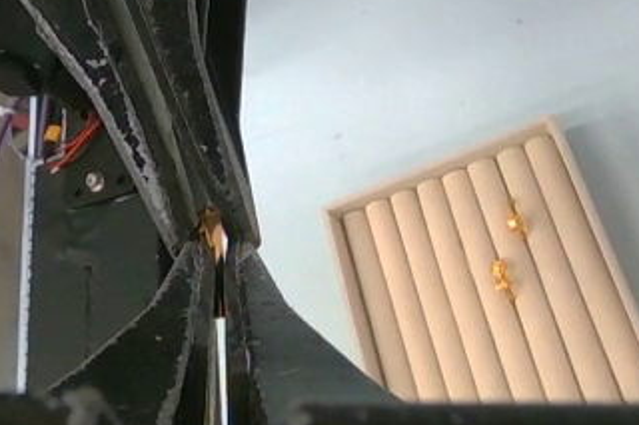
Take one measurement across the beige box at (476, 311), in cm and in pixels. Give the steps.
Physical size ≈ 13.2 cm
Endpoints: (364, 356), (613, 257)
Size in the image = √((613 - 364)² + (356 - 257)²) = 268 px
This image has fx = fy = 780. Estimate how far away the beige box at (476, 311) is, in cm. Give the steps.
Distance = focal length · physical size / size in the image = 780 · 13.2 / 268 = 38.4 cm
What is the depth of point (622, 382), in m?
0.348
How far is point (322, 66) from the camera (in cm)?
50.5
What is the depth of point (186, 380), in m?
0.082
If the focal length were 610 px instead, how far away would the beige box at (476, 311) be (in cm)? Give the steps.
Distance = focal length · physical size / size in the image = 610 · 13.2 / 268 = 30.0 cm
